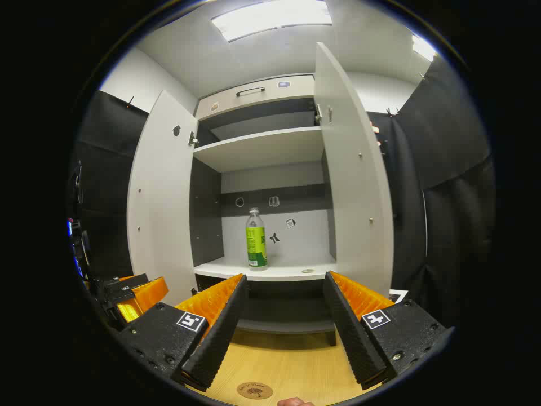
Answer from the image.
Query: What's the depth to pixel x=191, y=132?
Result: 549 mm.
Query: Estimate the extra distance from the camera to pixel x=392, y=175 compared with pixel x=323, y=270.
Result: 349 mm.
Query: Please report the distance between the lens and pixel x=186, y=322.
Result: 57 mm.
